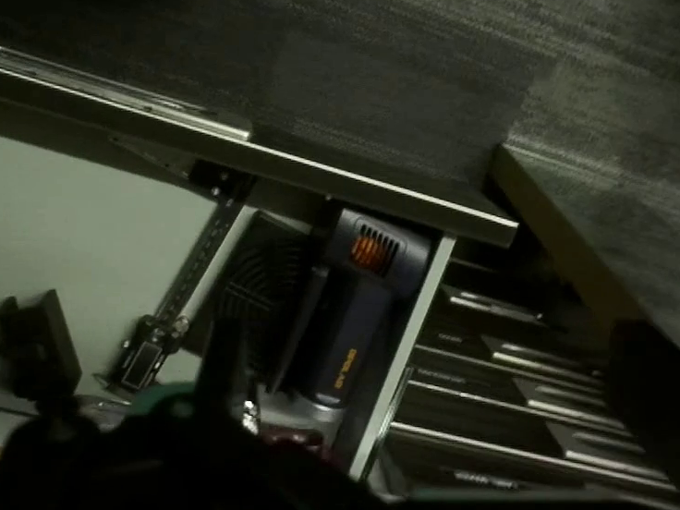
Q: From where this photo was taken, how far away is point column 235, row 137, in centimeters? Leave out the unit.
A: 42.2
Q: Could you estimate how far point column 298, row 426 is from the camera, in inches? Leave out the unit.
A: 22.4
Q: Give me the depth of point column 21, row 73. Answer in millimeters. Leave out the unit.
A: 388
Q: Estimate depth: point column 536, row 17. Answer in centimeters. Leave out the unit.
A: 127.8
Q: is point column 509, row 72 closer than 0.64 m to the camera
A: no
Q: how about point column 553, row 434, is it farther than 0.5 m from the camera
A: yes
